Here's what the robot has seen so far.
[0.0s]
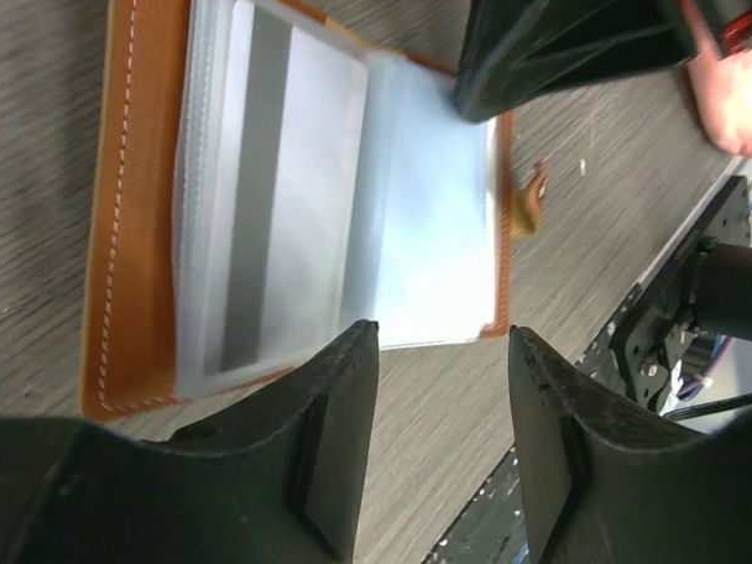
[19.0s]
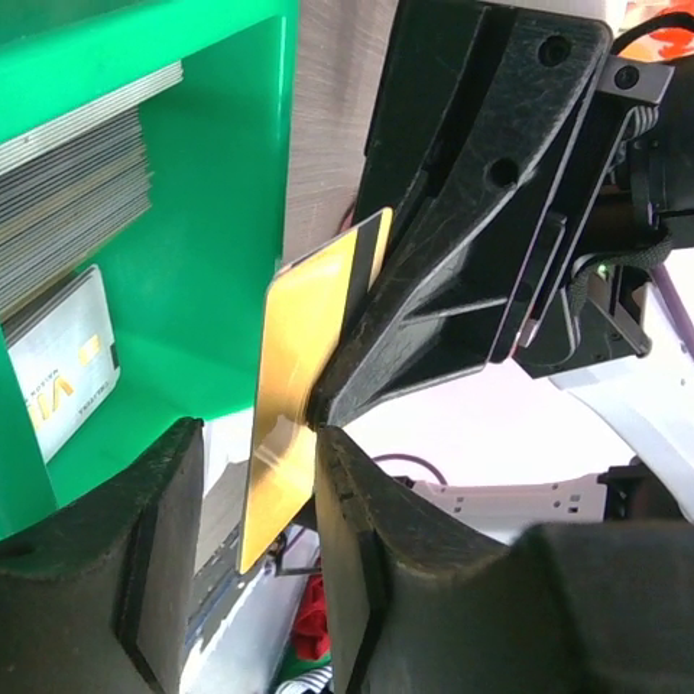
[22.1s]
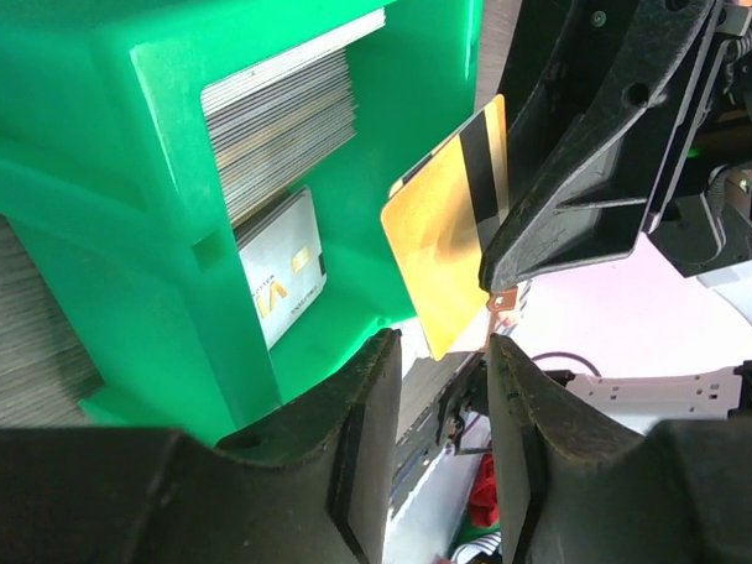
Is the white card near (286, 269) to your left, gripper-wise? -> yes
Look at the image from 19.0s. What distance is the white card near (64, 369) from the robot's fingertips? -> around 0.092m
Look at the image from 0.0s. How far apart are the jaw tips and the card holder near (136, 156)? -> around 0.086m
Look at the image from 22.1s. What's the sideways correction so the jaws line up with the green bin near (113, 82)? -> 0.040m left
